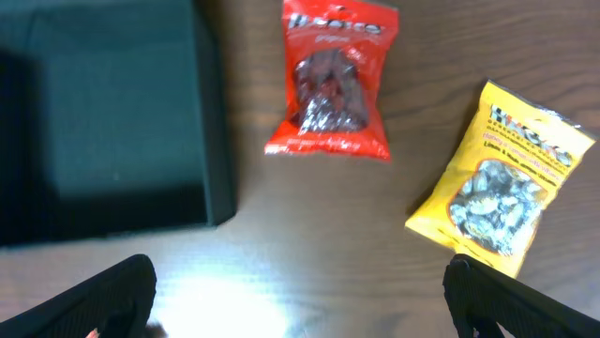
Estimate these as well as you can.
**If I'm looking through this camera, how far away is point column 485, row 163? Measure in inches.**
10.8 inches

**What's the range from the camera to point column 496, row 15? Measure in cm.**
30.7 centimetres

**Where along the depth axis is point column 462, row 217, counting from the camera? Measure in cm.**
27.1 centimetres

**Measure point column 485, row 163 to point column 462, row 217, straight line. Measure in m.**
0.053 metres

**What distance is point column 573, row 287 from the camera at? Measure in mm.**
295 millimetres

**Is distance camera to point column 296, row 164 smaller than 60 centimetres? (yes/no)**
Yes

